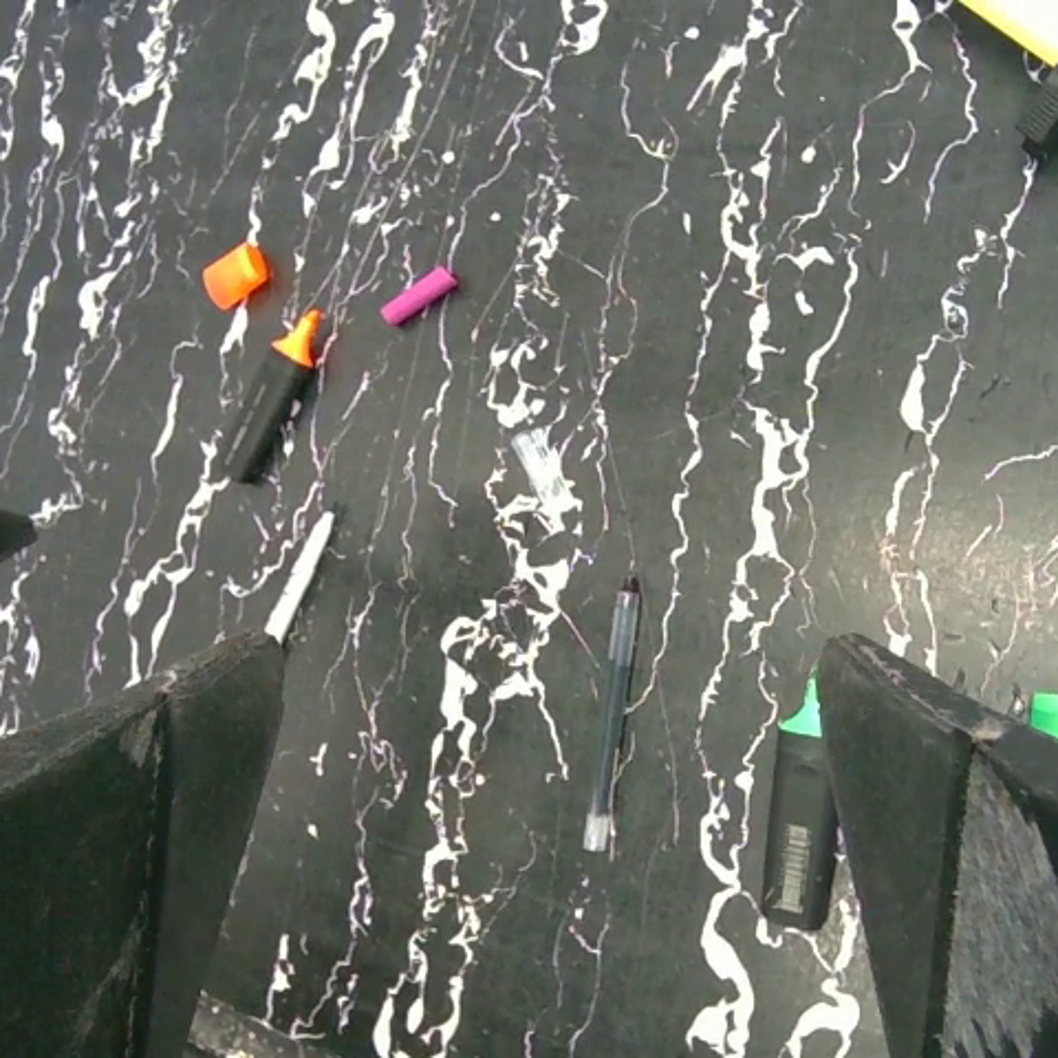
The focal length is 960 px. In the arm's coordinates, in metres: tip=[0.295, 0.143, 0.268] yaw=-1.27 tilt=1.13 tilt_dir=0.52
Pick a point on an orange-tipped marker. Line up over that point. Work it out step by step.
Orange-tipped marker: at (285, 373)
Where the gripper would land: (845, 701)
Gap right in the image ≈ -0.274 m
Gap up in the image ≈ 0.176 m
Image right, in the arm's axes = (cos(yaw), sin(yaw)) = (cos(-1.27), sin(-1.27)) = (0.296, -0.955)
Image up, in the arm's axes = (-sin(yaw), cos(yaw)) = (0.955, 0.296)
Move = gap right × image right + gap up × image up = -0.274 × (0.296, -0.955) + 0.176 × (0.955, 0.296) = (0.087, 0.314) m
Target = tip + move = (0.295, 0.143) + (0.087, 0.314) = (0.382, 0.457) m
Distance to move = √(0.087² + 0.314²) = 0.326 m
Lined up before the move (within 0.02 m)? 0.326 ≥ 0.02, so no
